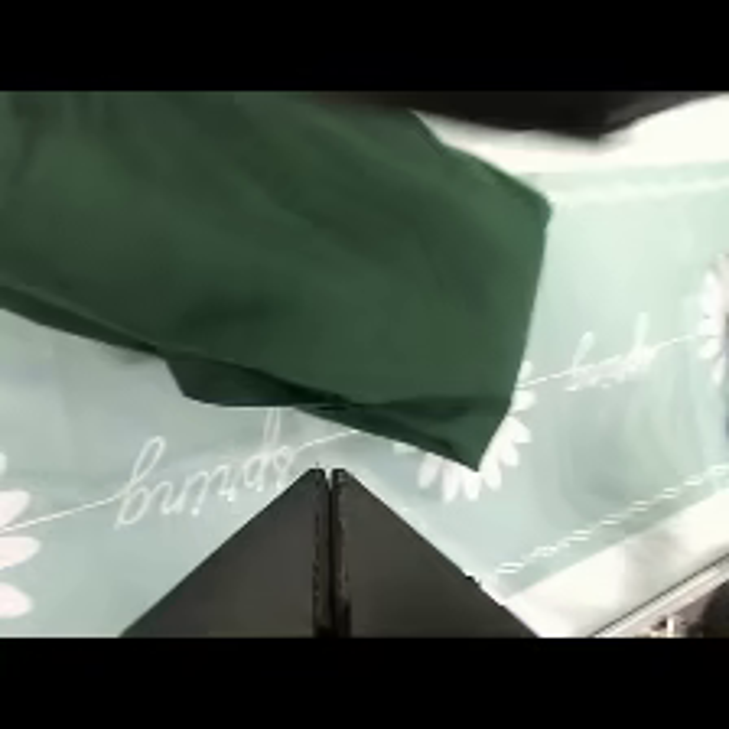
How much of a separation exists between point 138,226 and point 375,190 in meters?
0.14

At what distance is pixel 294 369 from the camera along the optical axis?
0.40m

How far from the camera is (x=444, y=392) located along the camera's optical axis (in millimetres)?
453

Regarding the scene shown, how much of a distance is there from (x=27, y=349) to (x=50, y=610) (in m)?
0.11

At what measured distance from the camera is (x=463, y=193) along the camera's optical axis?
464 mm

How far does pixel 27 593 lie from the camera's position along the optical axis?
1.075 feet

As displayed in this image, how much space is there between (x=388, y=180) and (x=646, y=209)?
0.772 ft

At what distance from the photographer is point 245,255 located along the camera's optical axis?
383mm

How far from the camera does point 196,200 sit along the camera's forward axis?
0.37m

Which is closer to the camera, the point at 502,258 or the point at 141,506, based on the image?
the point at 141,506

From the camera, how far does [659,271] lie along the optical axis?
57.4 cm

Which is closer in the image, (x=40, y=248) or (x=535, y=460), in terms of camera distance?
(x=40, y=248)

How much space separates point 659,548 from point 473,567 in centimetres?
19.1

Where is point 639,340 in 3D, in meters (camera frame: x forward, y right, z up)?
(0.563, 0.216, 0.027)

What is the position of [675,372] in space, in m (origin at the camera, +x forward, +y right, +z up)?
(0.590, 0.253, 0.003)

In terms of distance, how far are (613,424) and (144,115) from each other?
37.4cm

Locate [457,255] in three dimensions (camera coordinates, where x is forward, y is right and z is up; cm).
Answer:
(46.2, 6.9, 7.2)

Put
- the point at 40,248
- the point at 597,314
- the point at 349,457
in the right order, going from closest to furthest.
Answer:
1. the point at 40,248
2. the point at 349,457
3. the point at 597,314

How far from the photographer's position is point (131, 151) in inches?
13.75

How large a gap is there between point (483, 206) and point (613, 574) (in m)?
0.28

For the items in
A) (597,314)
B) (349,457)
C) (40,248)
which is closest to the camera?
(40,248)

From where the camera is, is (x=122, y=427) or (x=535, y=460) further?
(x=535, y=460)

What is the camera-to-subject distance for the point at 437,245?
45.3cm
